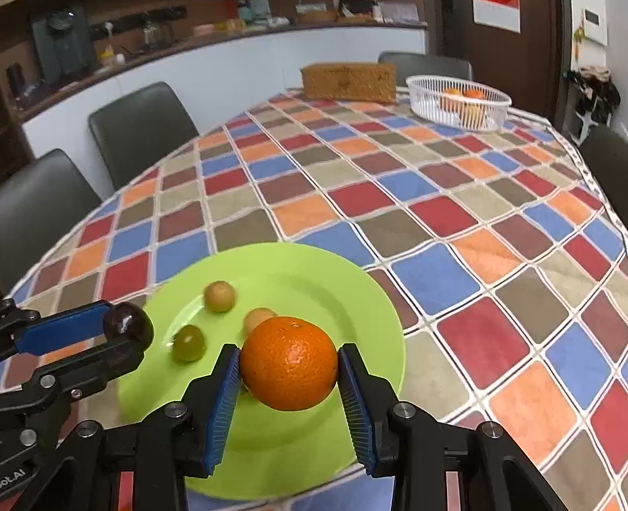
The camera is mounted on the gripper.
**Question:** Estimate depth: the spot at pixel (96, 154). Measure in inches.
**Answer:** 31.9 inches

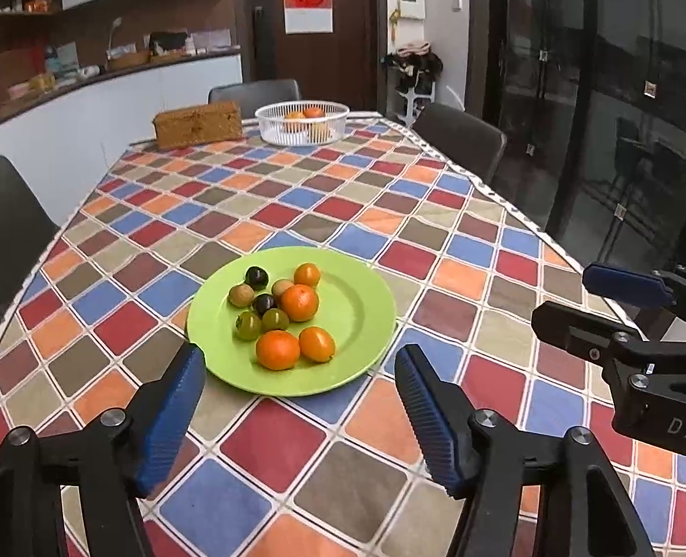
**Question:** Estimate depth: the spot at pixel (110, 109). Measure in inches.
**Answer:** 58.6 inches

